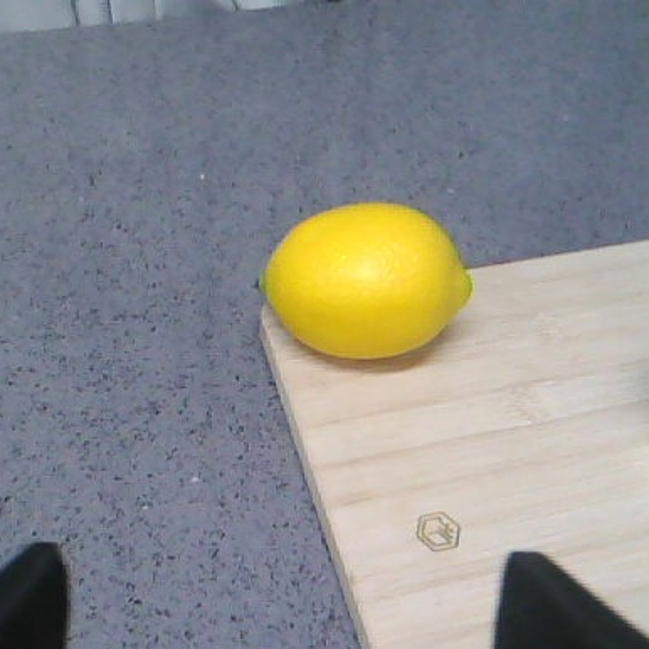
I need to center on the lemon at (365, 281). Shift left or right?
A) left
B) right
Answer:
B
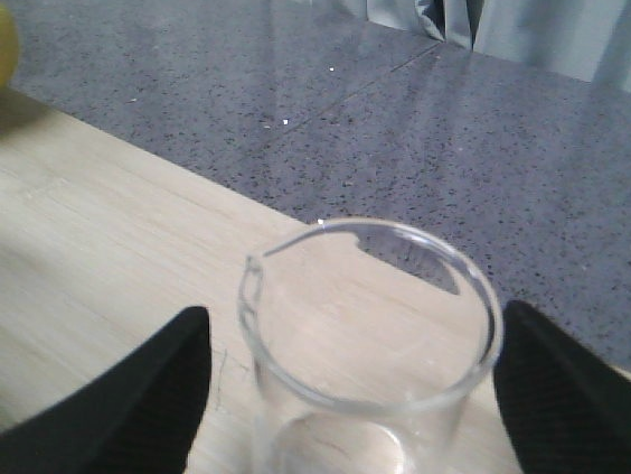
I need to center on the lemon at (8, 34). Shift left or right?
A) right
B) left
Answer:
B
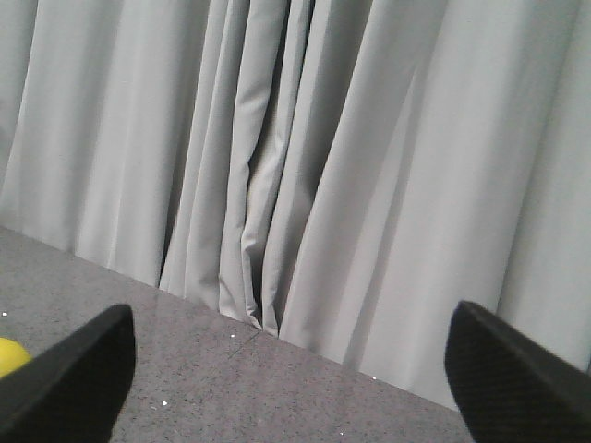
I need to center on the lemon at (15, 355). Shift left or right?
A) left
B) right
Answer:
A
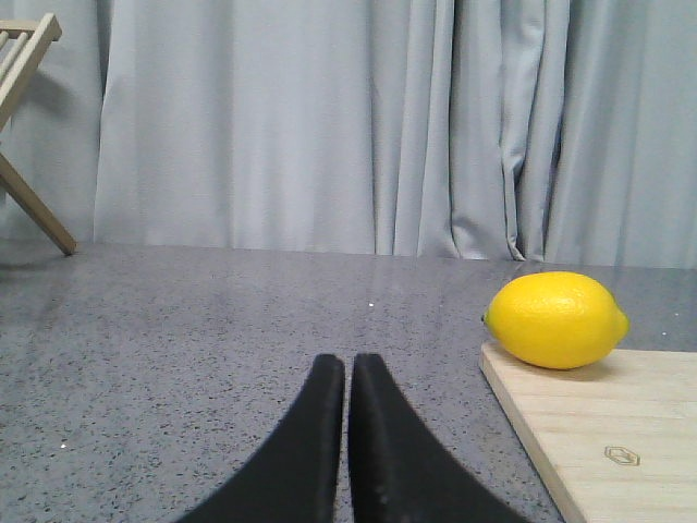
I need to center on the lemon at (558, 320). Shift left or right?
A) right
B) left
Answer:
A
